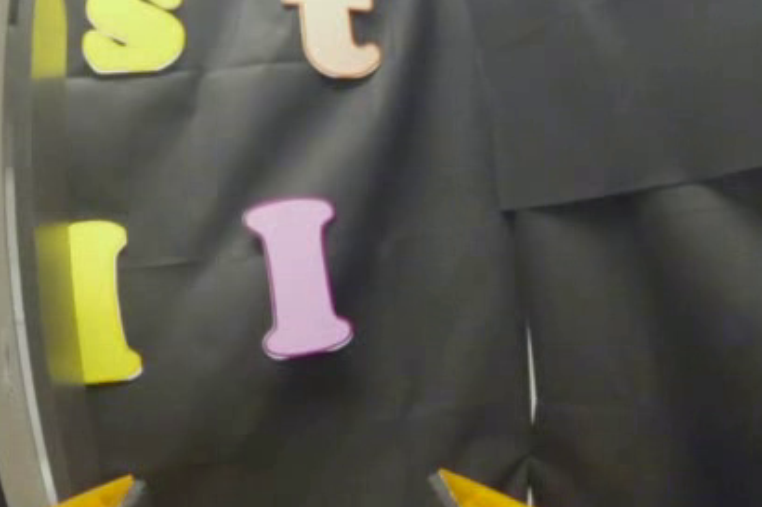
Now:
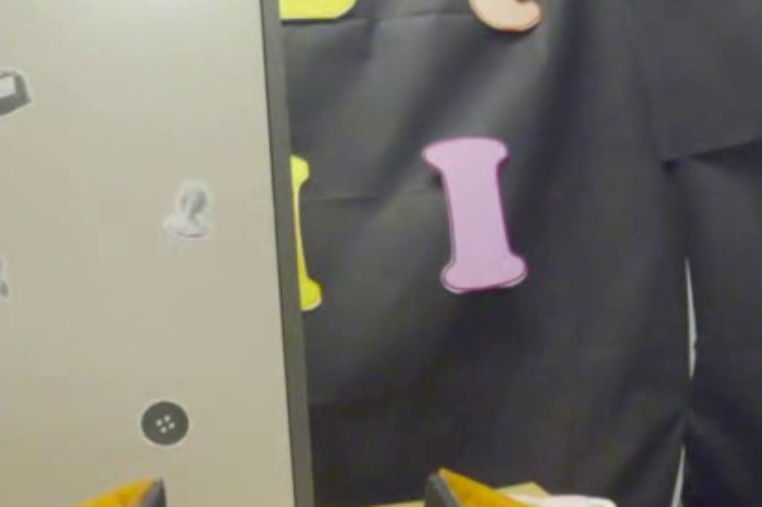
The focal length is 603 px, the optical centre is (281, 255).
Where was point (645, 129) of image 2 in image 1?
[488, 179]
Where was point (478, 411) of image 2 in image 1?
[312, 482]
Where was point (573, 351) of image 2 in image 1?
[409, 415]
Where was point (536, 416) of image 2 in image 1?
[374, 482]
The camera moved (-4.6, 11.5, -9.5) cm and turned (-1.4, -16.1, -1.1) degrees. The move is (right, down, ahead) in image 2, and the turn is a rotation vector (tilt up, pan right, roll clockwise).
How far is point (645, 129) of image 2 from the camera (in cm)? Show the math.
Match in image 1: (488, 179)
Lens distortion: too large to triangulate
Depth by eye ≈ 110.4 cm
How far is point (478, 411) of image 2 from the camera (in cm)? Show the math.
Match in image 1: (312, 482)
Lens distortion: too large to triangulate
Depth by eye ≈ 112.9 cm
